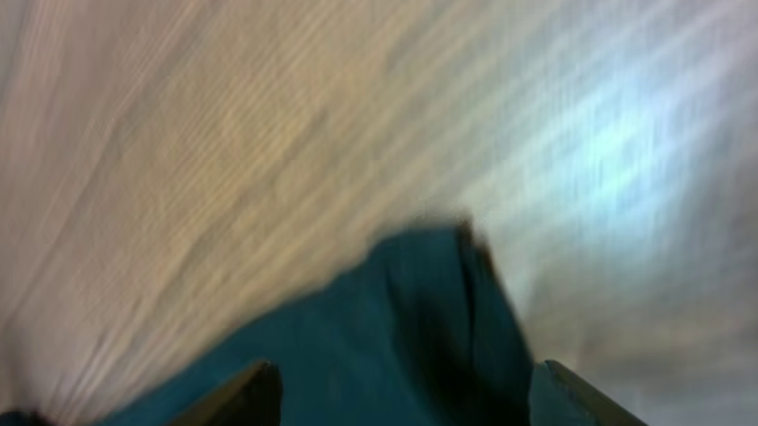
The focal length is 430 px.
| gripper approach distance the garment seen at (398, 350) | 5 centimeters |
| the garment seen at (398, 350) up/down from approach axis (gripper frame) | down 4 centimeters |
